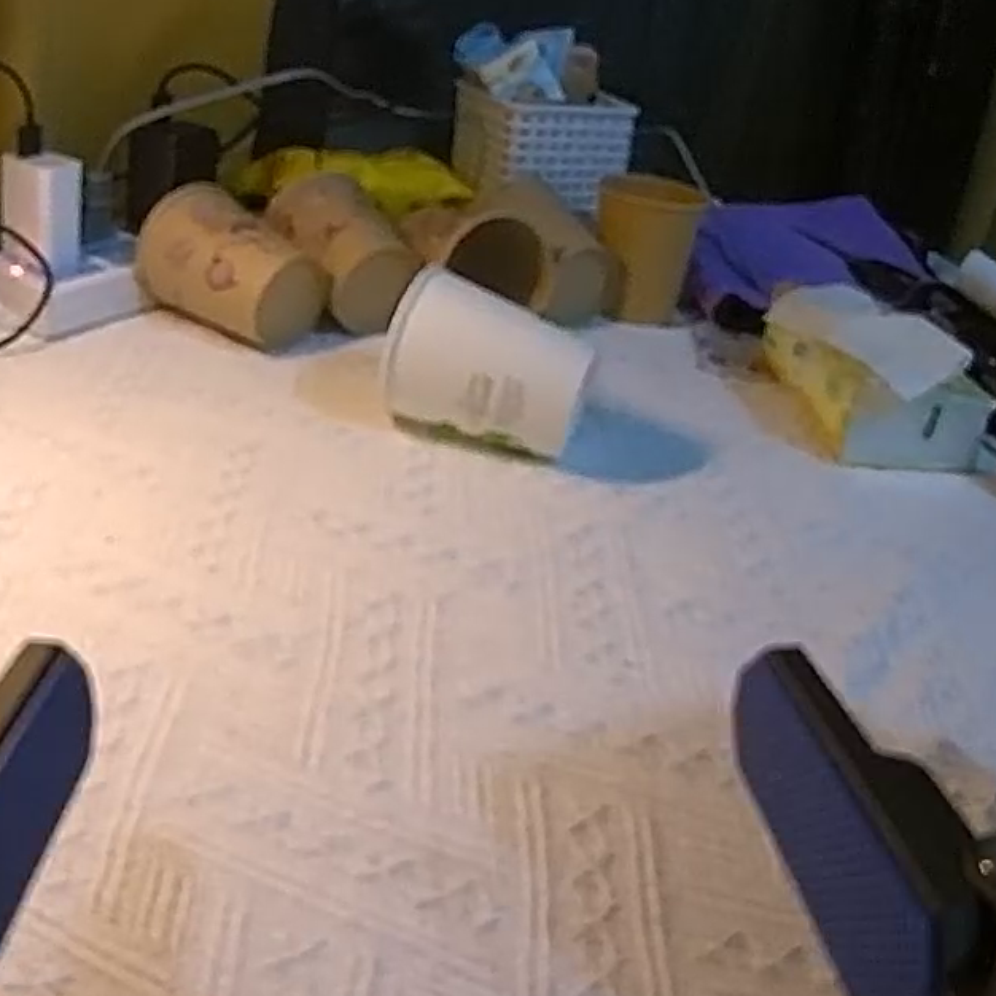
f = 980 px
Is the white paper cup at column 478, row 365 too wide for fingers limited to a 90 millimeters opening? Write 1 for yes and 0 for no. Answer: 0
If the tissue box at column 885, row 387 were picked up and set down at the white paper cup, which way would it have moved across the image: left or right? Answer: left
